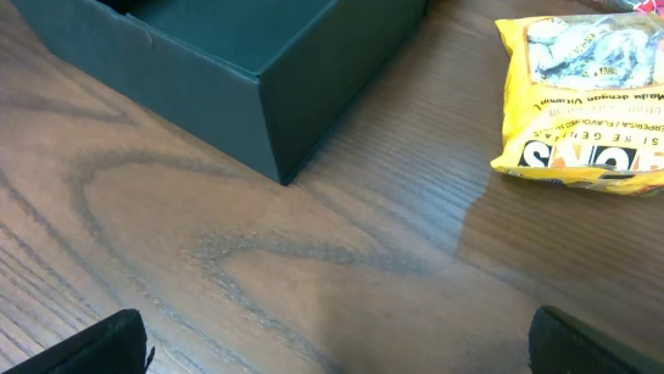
the yellow snack packet @ (x=598, y=137) gripper-relative location ... right: 13 cm, then up: 2 cm, then forward: 11 cm
